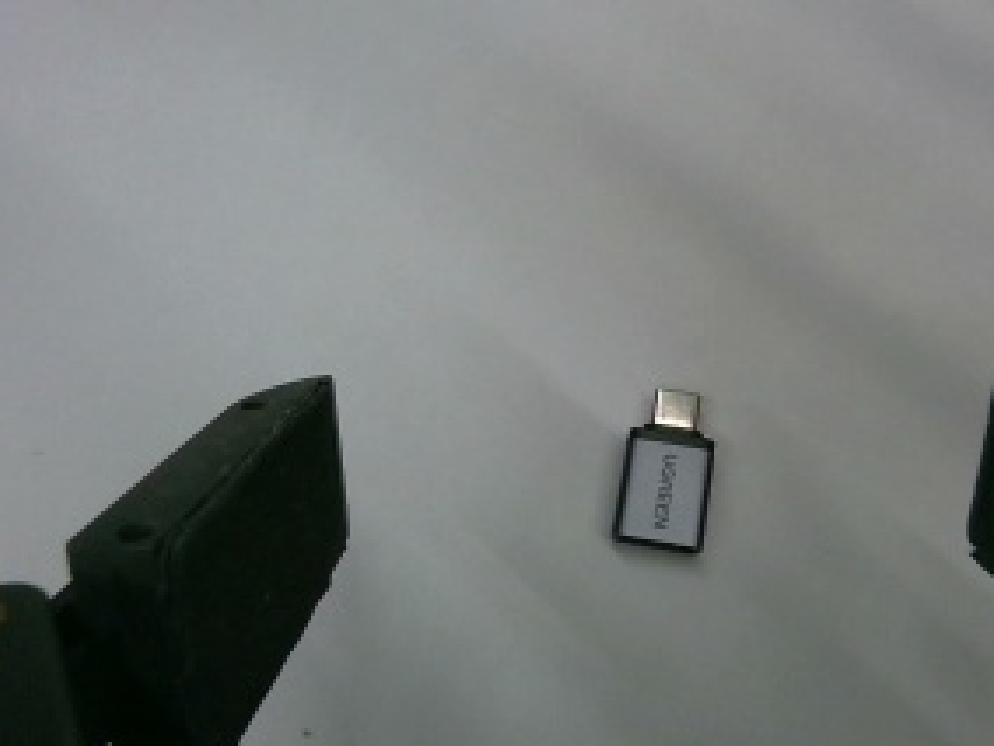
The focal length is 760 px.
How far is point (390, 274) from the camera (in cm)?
14.2
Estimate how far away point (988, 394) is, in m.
0.131
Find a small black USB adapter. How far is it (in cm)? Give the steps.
Position in the image: (670, 453)
Opposite edges: (656, 544), (681, 395)
Size in pixels = √((681 - 656)² + (544 - 395)²) = 151 px
Real size ≈ 2.6 cm
Distance from the camera = focal length × real size / size in pixels = 760 × 2.6 / 151 = 13.1 cm
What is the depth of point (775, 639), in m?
0.117
